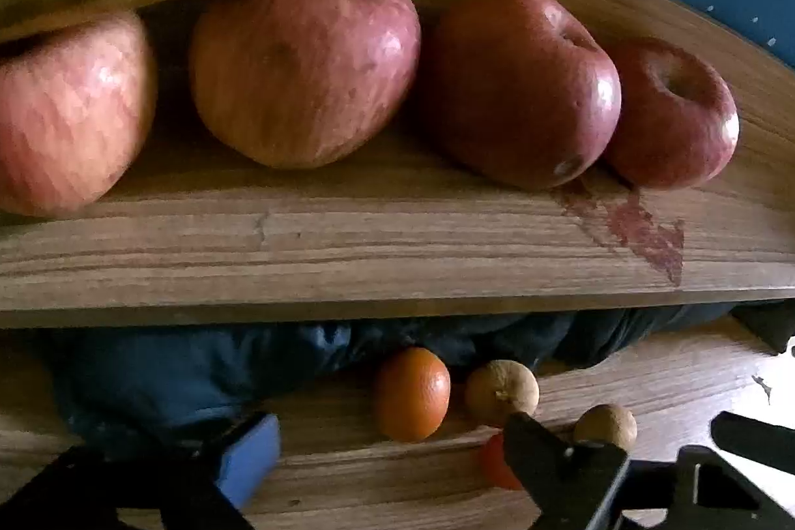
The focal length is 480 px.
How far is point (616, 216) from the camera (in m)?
0.170
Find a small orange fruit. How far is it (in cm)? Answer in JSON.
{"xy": [411, 405], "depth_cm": 16.1}
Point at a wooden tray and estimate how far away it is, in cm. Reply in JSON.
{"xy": [204, 235], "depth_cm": 12.5}
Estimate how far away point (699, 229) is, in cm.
18.3
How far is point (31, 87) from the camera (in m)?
0.077
